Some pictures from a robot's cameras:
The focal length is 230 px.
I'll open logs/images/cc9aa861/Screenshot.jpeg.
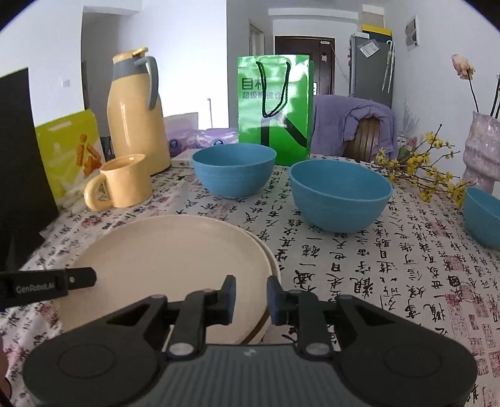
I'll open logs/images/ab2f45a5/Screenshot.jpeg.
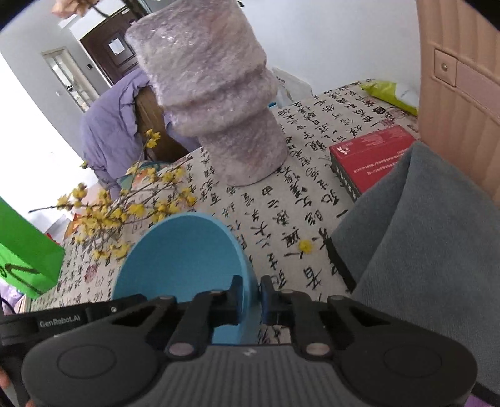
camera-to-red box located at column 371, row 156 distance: 21 centimetres
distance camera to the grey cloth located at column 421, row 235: 12 centimetres
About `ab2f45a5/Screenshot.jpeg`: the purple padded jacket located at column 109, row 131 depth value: 77 centimetres
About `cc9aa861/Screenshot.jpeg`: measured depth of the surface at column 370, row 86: 223 centimetres
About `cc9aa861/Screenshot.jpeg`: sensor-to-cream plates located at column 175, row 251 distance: 23 centimetres
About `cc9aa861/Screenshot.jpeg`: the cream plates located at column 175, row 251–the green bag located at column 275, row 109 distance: 41 centimetres
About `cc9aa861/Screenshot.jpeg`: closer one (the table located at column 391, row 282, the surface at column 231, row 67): The table located at column 391, row 282
